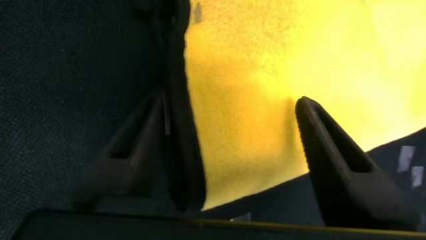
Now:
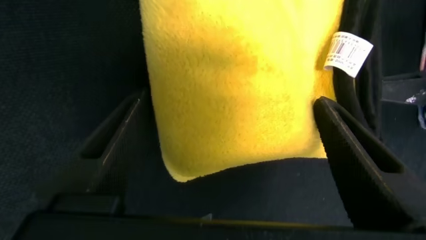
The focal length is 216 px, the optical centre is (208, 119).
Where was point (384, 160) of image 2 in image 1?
on the gripper
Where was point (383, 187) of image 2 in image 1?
on the gripper
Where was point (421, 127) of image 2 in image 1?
out of view
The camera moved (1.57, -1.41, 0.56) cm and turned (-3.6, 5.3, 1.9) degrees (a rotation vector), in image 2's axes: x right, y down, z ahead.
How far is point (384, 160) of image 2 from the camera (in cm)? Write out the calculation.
Match in image 1: it moves with the camera, so can't triangulate
Depth ≈ 7.7 cm
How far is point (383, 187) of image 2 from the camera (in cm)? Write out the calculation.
Match in image 1: it moves with the camera, so can't triangulate
Depth ≈ 6.8 cm
